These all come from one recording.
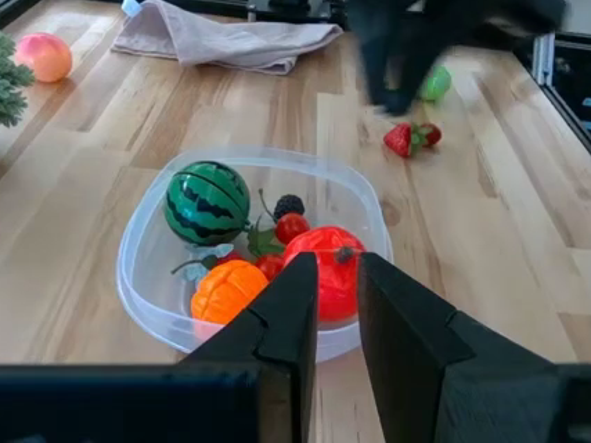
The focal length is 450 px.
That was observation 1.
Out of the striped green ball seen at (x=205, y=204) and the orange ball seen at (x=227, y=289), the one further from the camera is the striped green ball.
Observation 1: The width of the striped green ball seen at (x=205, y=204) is 5.9cm.
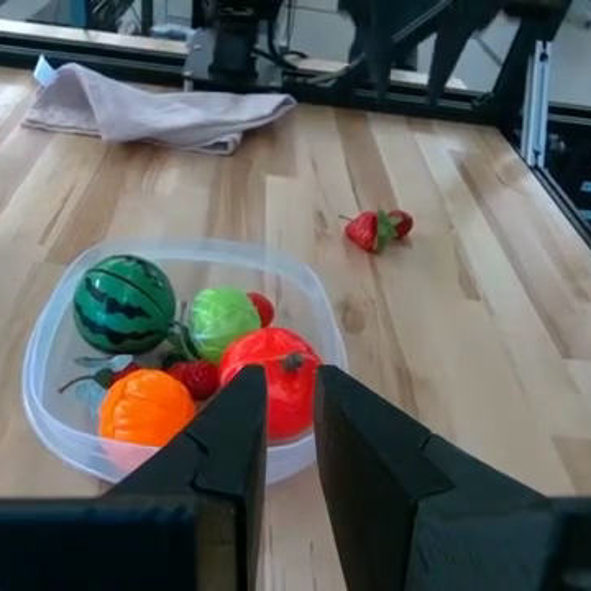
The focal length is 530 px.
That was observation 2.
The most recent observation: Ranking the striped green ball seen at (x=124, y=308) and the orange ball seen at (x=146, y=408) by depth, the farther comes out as the striped green ball.
